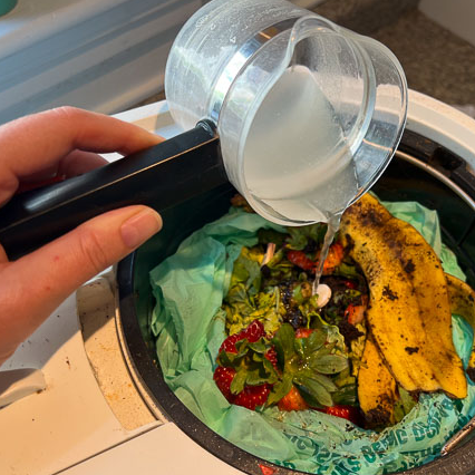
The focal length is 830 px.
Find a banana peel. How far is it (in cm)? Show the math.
Location: (405, 299)
Edges: (365, 196), (454, 397)
Apparent size = √((454 − 365)² + (397 − 196)²) = 220 px
Actual size ≈ 12.2 cm
Depth = focal length × actual size ÷ apparent size = 830 × 12.2 ÷ 220 = 46.0 cm
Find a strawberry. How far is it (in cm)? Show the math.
Location: (312, 263)
Edges: (290, 261), (343, 255)
Apparent size = √((343 − 290)² + (261 − 255)²) = 53 px
Actual size ≈ 3.2 cm
Depth = focal length × actual size ÷ apparent size = 830 × 3.2 ÷ 53 = 50.1 cm
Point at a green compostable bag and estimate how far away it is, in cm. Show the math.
Location: (278, 427)
Edges: (151, 280), (440, 447)
Apparent size = √((440 − 151)² + (447 − 280)²) = 334 px
Actual size ≈ 17.4 cm
Depth = focal length × actual size ÷ apparent size = 830 × 17.4 ÷ 334 = 43.2 cm
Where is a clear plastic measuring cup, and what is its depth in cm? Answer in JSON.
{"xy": [257, 118], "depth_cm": 38.7}
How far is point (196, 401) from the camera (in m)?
0.416
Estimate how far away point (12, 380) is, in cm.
37.0
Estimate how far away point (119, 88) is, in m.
0.597
